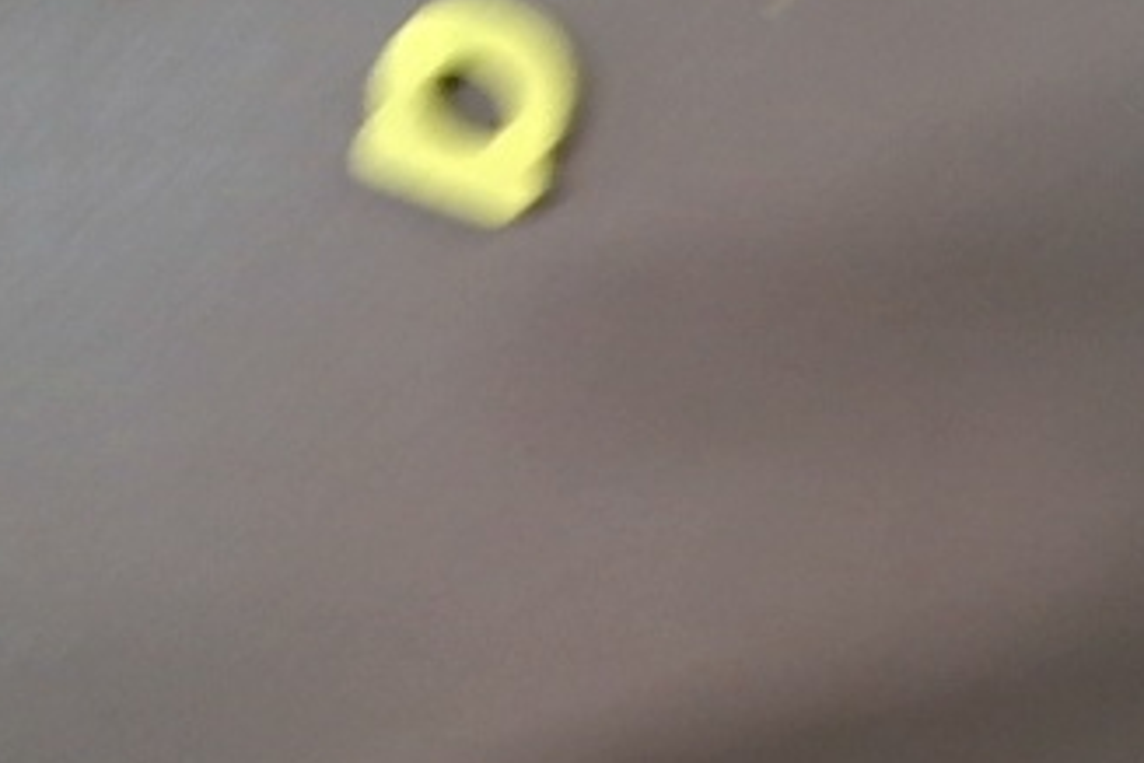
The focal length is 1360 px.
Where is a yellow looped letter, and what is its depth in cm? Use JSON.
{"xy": [481, 36], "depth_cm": 17.7}
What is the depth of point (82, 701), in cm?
20.8
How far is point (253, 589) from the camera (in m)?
0.203
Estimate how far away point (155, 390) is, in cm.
19.6
